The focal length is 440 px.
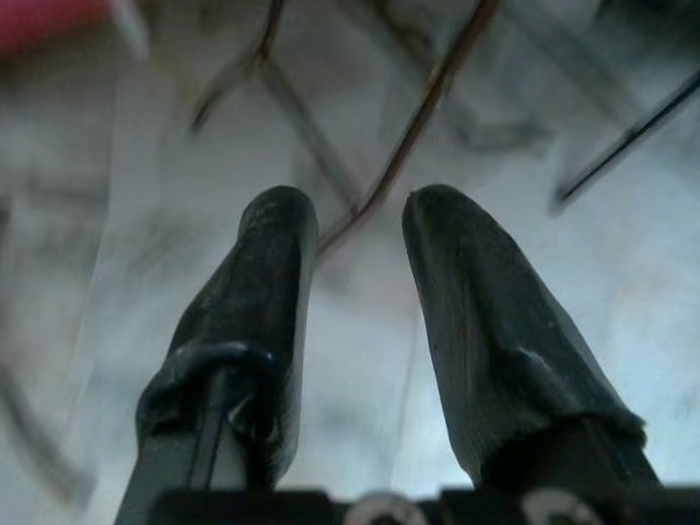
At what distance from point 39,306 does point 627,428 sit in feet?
3.287

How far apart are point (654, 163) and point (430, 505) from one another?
105.3 centimetres

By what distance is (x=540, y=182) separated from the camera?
87.3 cm

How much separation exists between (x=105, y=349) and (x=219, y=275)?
0.860 meters

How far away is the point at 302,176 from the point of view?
2.911 feet

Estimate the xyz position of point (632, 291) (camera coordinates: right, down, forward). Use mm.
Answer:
(533, 68, 797)

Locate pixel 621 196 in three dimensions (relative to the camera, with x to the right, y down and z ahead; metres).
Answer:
(0.550, -0.116, 0.856)

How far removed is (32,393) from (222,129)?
622 millimetres

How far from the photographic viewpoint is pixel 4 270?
860mm

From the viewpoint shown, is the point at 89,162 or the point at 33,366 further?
the point at 89,162

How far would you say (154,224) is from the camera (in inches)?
33.84

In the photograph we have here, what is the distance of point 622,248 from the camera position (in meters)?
0.821

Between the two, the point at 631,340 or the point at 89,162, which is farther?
the point at 89,162

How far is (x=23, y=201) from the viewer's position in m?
0.897

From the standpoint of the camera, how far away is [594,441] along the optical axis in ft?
0.202

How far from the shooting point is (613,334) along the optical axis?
778 mm

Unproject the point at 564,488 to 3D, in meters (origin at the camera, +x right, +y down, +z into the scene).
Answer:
(0.031, 0.033, 0.061)

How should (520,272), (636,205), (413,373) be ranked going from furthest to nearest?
(636,205)
(413,373)
(520,272)

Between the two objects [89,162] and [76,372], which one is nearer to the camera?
[76,372]

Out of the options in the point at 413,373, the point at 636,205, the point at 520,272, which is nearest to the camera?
the point at 520,272

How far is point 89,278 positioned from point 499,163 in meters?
0.849

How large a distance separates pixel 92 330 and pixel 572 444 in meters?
0.916

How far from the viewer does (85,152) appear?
0.923m
